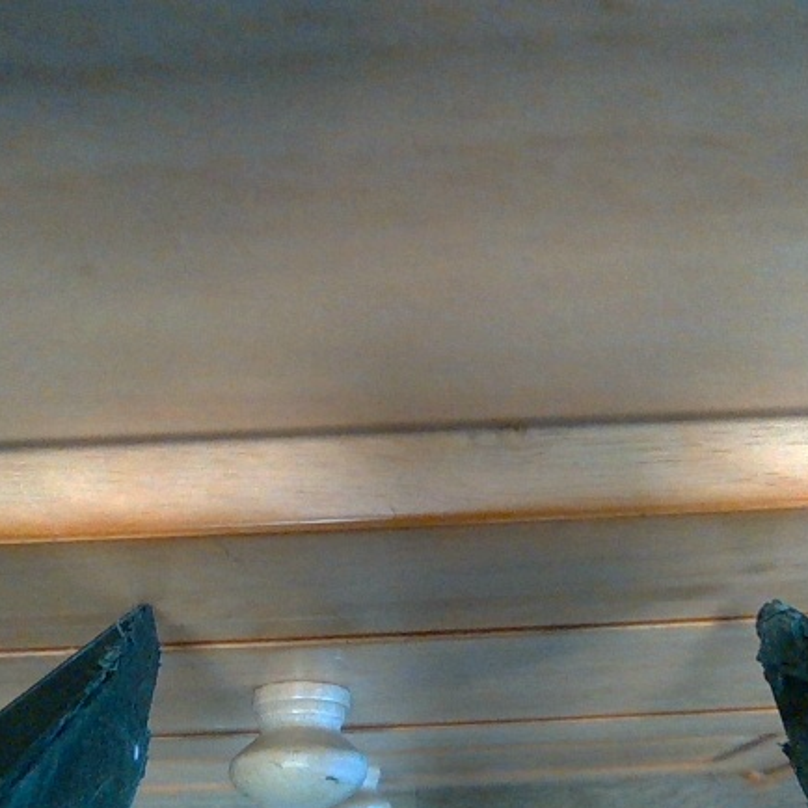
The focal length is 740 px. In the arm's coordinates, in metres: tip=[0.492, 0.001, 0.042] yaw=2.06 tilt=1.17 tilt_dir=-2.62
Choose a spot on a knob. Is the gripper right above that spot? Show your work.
Knob: pixel (296, 747)
Where the gripper would land: (444, 622)
Error right in the image ~ -0.023 m
Error up in the image ~ -0.009 m
Image right, in the arm's axes = (cos(yaw), sin(yaw)) = (cos(2.06), sin(2.06)) = (-0.470, 0.883)
Image up, in the arm's axes = (-sin(yaw), cos(yaw)) = (-0.883, -0.470)
Move = error right * image right + error up * image up = -0.023 * (-0.470, 0.883) + (-0.009) * (-0.883, -0.470) = (0.019, -0.016) m
Goal = tip + move = (0.492, 0.001) + (0.019, -0.016) = (0.511, -0.015) m
Distance to move = sqrt(0.019**2 + (-0.016)**2) = 0.025 m
Lined up (within 0.02 m)? 0.025 >= 0.02, so no
